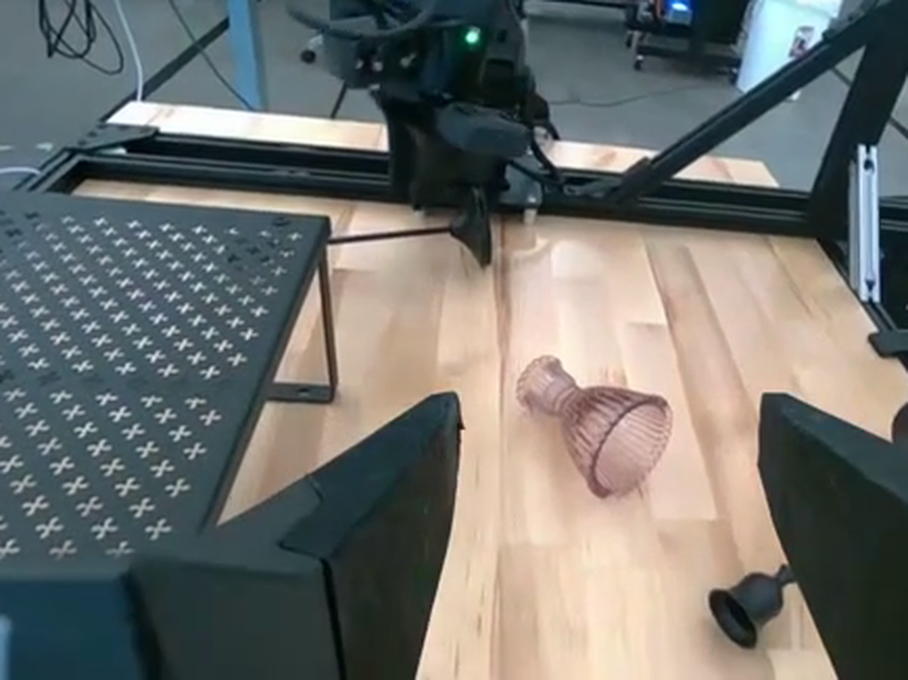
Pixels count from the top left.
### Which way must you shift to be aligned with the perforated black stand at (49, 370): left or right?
Left

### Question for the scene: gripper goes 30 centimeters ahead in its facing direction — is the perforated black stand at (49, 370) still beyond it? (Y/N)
N

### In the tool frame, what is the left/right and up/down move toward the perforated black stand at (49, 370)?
Left 20.1 centimeters, down 5.2 centimeters

